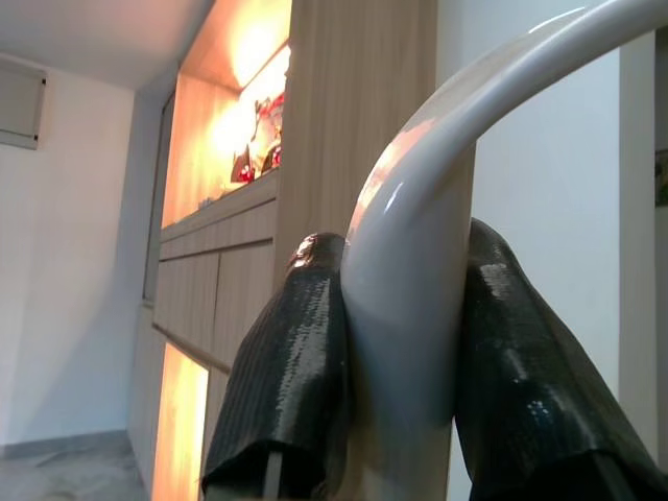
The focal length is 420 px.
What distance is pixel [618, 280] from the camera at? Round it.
Approximately 72 centimeters

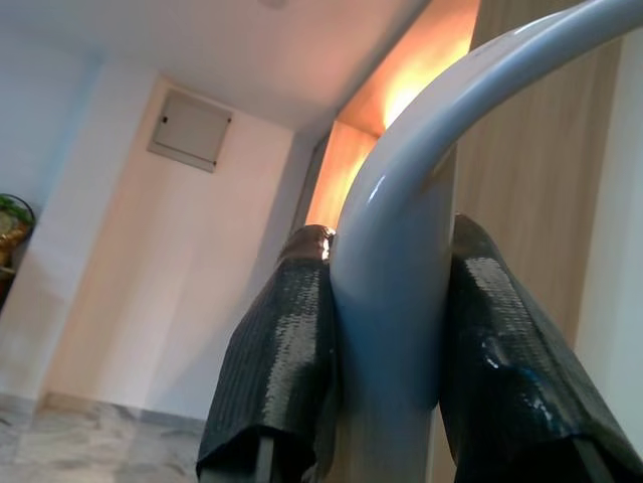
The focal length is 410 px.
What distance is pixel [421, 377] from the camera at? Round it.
Approximately 7 centimeters

